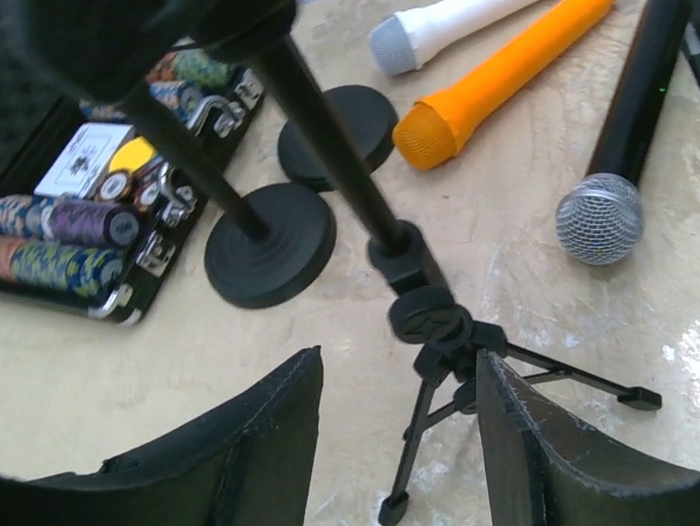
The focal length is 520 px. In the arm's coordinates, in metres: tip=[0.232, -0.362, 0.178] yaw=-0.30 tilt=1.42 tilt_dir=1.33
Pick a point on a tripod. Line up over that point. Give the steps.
Tripod: pixel (243, 26)
Spot straight below the gripper: (397, 366)
Error right in the picture: about 0.005 m (measured in the arm's xy plane; from this camera angle, the point appears left of the landing spot)
Error up in the picture: about 0.024 m
Picture right, in the arm's axes = (cos(yaw), sin(yaw)) = (cos(-0.30), sin(-0.30)) = (0.955, -0.296)
Picture up, in the arm's axes = (-sin(yaw), cos(yaw)) = (0.296, 0.955)
Move = error right * picture right + error up * picture up = 0.005 * (0.955, -0.296) + 0.024 * (0.296, 0.955) = (0.012, 0.021) m
Target = tip + move = (0.232, -0.362) + (0.012, 0.021) = (0.244, -0.341) m
Distance to move = sqrt(0.012^2 + 0.021^2) = 0.024 m
Lined up already (within 0.02 m)? 0.024 >= 0.02, so no
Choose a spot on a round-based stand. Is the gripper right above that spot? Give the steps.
Round-based stand: pixel (260, 272)
Spot straight below the gripper: (397, 366)
Error right in the picture: about -0.165 m
Error up in the picture: about 0.151 m
Picture right, in the arm's axes = (cos(yaw), sin(yaw)) = (cos(-0.30), sin(-0.30)) = (0.955, -0.296)
Picture up, in the arm's axes = (-sin(yaw), cos(yaw)) = (0.296, 0.955)
Move = error right * picture right + error up * picture up = -0.165 * (0.955, -0.296) + 0.151 * (0.296, 0.955) = (-0.113, 0.193) m
Target = tip + move = (0.232, -0.362) + (-0.113, 0.193) = (0.119, -0.169) m
Distance to move = sqrt((-0.113)^2 + 0.193^2) = 0.224 m
Lined up (within 0.02 m)? 0.224 >= 0.02, so no
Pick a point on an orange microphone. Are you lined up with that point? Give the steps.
Orange microphone: pixel (433, 131)
Spot straight below the gripper: (397, 366)
Error right in the picture: about -0.023 m (measured in the arm's xy plane; from this camera angle, the point appears right of the landing spot)
Error up in the picture: about 0.229 m
Picture right, in the arm's axes = (cos(yaw), sin(yaw)) = (cos(-0.30), sin(-0.30)) = (0.955, -0.296)
Picture up, in the arm's axes = (-sin(yaw), cos(yaw)) = (0.296, 0.955)
Move = error right * picture right + error up * picture up = -0.023 * (0.955, -0.296) + 0.229 * (0.296, 0.955) = (0.046, 0.226) m
Target = tip + move = (0.232, -0.362) + (0.046, 0.226) = (0.278, -0.136) m
Distance to move = sqrt(0.046^2 + 0.226^2) = 0.231 m
Lined up (within 0.02 m)? 0.231 >= 0.02, so no
